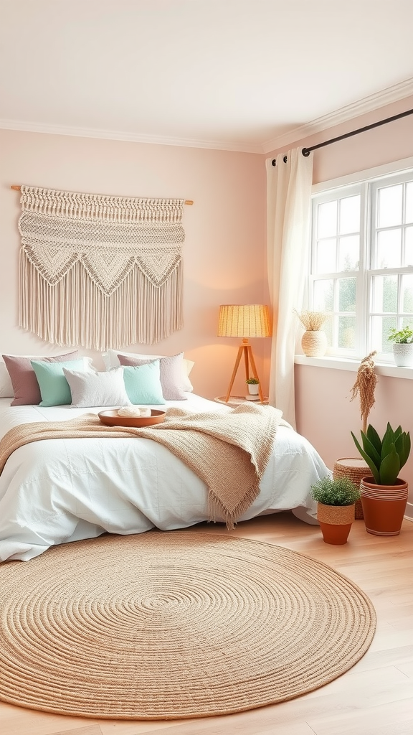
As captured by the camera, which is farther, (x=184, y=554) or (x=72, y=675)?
(x=184, y=554)

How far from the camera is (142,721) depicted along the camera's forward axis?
1.99 metres

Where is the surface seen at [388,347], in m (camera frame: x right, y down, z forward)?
(1.19, -0.13, 4.45)

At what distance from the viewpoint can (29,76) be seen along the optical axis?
4.02 m

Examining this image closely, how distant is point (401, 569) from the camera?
3152 mm

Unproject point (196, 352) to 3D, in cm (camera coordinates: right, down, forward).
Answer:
(-8, -12, 564)

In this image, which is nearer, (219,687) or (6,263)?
(219,687)

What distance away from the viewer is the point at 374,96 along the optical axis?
4270 mm

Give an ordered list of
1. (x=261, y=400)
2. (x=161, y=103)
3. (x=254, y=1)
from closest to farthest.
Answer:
(x=254, y=1), (x=161, y=103), (x=261, y=400)

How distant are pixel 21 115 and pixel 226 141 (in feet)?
5.33

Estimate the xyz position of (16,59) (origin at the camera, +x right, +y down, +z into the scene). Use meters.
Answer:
(-1.05, -1.70, 3.76)

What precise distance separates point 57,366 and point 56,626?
2278mm

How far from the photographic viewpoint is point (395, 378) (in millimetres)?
4145

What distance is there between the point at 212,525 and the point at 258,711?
174cm

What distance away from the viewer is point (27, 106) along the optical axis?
4.58 metres

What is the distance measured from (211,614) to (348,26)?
2746mm

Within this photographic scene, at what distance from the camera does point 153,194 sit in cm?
540

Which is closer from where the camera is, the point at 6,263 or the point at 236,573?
the point at 236,573

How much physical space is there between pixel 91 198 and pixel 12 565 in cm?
301

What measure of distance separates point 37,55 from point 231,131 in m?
1.88

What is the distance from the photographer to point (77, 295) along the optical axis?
17.1 ft

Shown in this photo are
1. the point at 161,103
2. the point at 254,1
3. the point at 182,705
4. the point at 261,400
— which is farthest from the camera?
the point at 261,400

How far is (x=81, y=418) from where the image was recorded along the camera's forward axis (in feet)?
13.1
